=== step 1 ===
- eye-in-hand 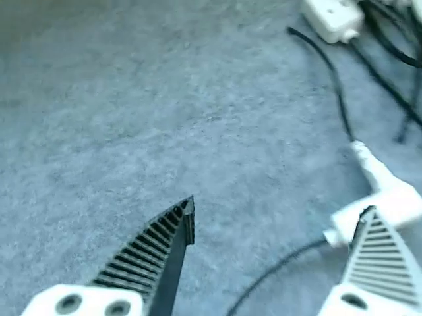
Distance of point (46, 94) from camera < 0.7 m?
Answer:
Yes.
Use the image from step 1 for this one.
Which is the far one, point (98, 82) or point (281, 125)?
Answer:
Point (98, 82).
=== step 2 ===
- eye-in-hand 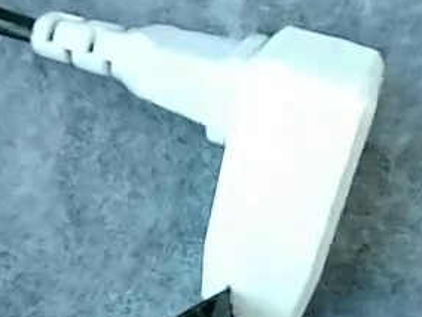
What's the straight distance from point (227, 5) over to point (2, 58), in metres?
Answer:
0.045 m.
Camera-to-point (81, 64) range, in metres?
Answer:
0.130 m.
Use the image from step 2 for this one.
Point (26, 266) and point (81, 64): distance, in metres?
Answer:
0.049 m.
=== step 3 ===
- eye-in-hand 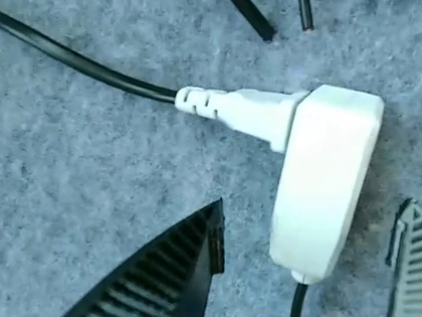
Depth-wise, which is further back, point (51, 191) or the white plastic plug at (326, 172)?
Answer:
Point (51, 191).
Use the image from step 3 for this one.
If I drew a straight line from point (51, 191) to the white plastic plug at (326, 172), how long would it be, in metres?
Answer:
0.111 m.
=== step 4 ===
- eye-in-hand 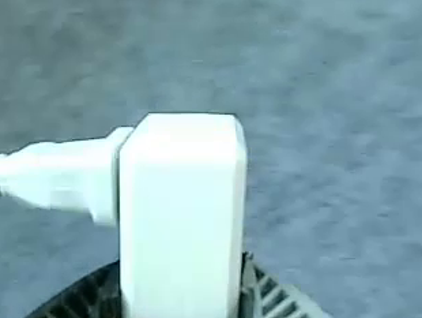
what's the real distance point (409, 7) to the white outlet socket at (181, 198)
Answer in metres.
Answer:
0.122 m.
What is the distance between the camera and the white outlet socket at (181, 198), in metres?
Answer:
0.108 m.
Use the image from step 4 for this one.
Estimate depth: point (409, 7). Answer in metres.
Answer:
0.197 m.
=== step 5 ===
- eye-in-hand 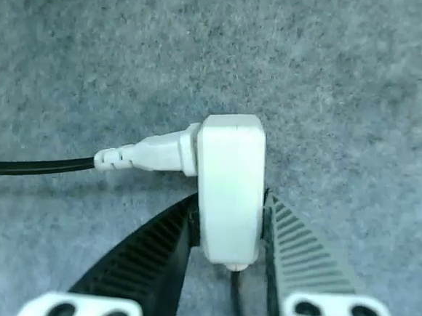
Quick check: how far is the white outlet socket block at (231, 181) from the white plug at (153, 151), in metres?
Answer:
0.035 m.
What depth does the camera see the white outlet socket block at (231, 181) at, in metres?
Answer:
0.111 m.
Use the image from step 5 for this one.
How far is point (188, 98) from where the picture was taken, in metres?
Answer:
0.140 m.
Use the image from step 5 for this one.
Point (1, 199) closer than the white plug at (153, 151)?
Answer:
No.
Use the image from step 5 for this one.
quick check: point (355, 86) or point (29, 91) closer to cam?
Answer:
Point (355, 86).
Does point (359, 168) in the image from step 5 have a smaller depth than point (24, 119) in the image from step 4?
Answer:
Yes.
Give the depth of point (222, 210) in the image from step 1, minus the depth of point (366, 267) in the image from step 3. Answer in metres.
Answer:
0.073 m.
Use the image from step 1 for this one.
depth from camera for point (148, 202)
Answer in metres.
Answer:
0.239 m.
